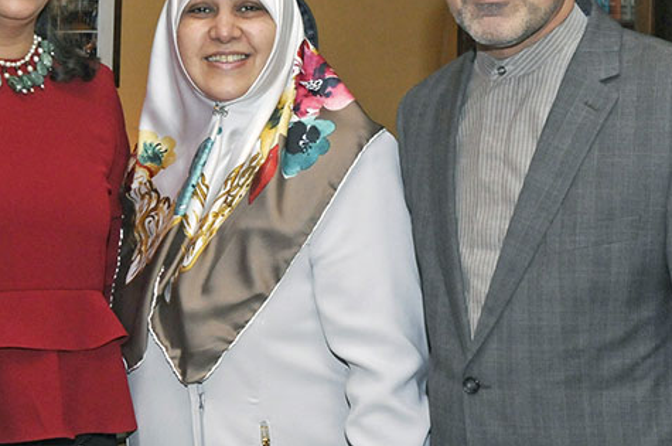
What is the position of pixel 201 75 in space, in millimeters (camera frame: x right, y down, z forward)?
(-197, -216, 2136)

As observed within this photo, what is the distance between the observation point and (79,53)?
243 cm

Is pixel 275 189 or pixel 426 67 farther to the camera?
pixel 426 67

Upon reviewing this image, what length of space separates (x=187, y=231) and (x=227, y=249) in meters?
0.10

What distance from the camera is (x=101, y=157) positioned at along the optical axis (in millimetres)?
2342

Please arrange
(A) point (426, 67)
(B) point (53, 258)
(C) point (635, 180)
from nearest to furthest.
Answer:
(C) point (635, 180), (B) point (53, 258), (A) point (426, 67)

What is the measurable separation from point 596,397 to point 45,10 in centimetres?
110

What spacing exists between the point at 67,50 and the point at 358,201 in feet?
2.09

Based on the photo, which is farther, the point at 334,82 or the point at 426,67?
the point at 426,67

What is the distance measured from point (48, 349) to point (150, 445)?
0.21m

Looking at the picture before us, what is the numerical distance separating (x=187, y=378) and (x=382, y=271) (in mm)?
329

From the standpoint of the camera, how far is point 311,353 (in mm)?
2077

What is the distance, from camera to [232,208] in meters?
2.11

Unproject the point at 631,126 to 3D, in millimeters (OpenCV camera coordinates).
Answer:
(368, -121, 1867)

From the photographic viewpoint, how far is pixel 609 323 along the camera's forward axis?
73.7 inches

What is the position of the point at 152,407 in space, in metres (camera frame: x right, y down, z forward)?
(-0.28, 0.28, 2.20)

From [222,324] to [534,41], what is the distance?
0.58m

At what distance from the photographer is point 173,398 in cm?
216

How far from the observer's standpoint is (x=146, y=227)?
2.29 metres

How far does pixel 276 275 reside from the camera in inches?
81.0

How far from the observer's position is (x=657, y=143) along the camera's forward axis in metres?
1.84

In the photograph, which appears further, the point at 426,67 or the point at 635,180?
the point at 426,67

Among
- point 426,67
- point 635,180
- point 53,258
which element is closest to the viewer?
point 635,180
